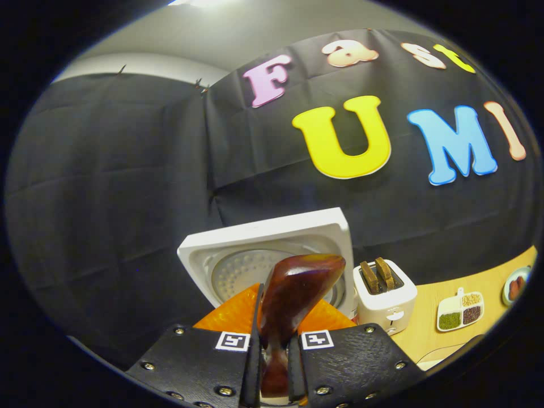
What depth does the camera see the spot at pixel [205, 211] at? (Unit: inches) 35.5 inches
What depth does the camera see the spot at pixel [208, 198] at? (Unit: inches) 35.7 inches
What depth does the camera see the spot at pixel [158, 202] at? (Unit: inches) 29.9 inches
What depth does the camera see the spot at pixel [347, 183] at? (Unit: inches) 22.7 inches
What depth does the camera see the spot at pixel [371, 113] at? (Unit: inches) 19.2 inches
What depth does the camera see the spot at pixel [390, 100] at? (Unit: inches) 17.4 inches
